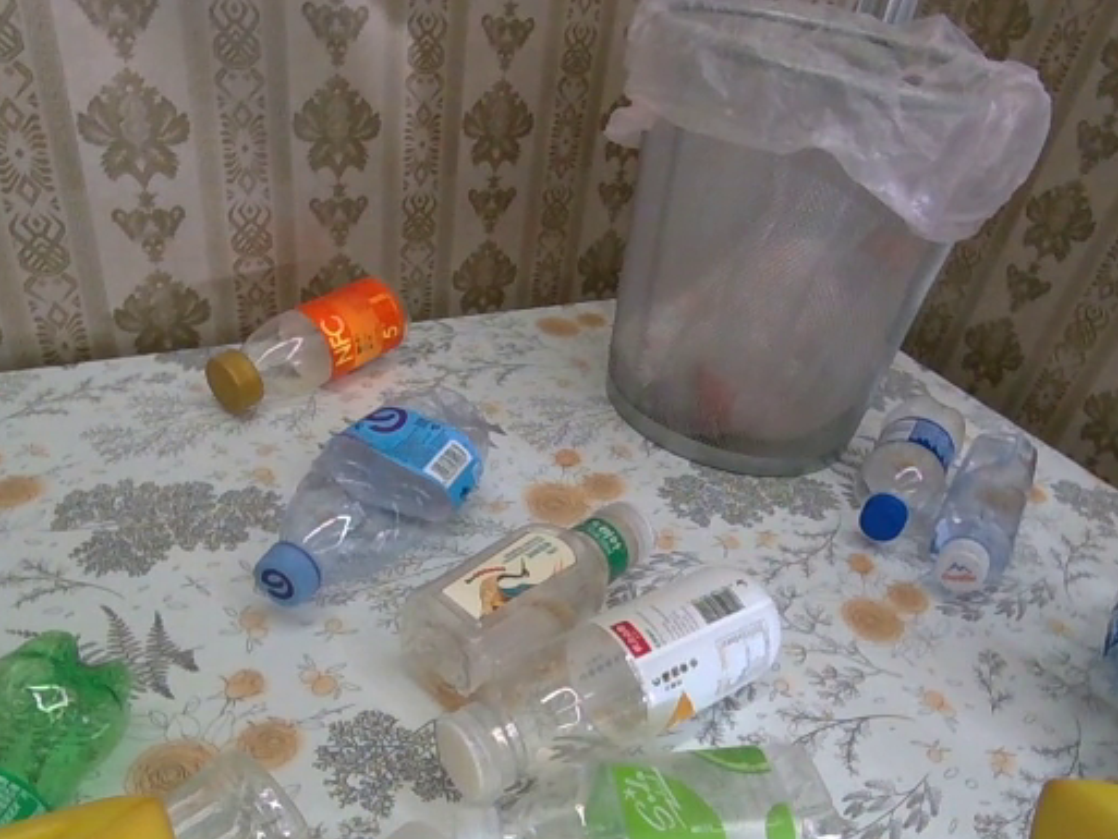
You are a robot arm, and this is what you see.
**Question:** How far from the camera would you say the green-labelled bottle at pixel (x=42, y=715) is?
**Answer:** 334 millimetres

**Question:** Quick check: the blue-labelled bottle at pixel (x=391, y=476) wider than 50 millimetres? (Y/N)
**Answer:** Y

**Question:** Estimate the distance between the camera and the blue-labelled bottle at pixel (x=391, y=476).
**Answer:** 511 millimetres

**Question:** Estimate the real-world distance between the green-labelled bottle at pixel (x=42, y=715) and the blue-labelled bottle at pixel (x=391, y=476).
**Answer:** 228 millimetres

